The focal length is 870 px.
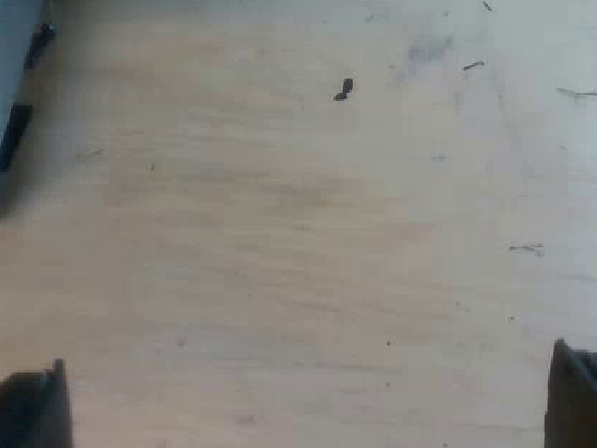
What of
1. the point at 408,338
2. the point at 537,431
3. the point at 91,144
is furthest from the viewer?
the point at 91,144

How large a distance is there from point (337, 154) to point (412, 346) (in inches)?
3.57

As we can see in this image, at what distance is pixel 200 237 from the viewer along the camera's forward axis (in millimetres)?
337

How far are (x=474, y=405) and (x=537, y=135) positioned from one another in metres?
0.121

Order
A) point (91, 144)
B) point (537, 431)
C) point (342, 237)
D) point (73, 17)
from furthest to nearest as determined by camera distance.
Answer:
point (73, 17), point (91, 144), point (342, 237), point (537, 431)

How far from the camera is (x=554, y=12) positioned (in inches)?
15.40

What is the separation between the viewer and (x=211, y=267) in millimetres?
328

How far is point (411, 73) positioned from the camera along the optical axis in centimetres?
37.7

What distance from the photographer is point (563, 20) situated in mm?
388

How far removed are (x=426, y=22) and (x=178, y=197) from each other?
0.139 metres

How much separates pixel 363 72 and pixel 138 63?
0.327 feet

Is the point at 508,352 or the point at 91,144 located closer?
the point at 508,352

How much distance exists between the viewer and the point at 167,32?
15.80 inches

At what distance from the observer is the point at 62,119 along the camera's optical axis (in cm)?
37.6

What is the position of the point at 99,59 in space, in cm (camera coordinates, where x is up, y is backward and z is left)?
(7.3, -39.4, 8.8)

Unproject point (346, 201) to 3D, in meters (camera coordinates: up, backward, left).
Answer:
(0.009, -0.341, -0.019)

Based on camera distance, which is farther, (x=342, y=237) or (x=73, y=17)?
(x=73, y=17)

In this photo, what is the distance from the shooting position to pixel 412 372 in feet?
0.977

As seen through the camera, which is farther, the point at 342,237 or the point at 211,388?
the point at 342,237

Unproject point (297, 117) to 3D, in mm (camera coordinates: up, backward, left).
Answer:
(45, -367, 0)

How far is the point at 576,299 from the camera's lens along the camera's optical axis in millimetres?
309

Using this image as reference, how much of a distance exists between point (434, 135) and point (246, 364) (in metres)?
0.124

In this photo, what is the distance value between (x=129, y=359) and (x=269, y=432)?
0.189 feet
